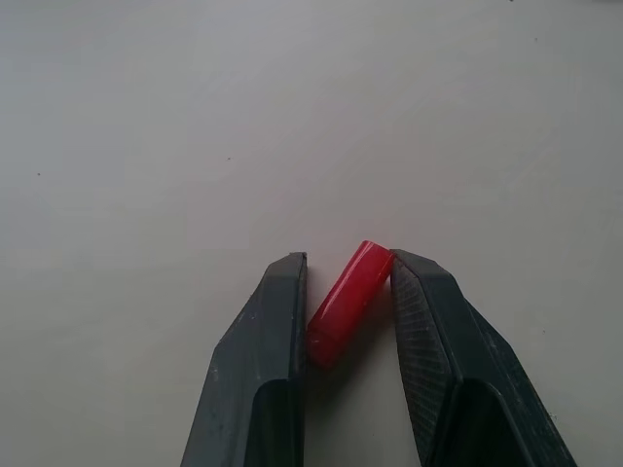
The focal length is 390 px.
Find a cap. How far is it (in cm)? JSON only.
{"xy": [349, 301], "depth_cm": 8.9}
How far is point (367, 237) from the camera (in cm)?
11.1
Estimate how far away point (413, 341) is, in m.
0.077
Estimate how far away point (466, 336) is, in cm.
6.5
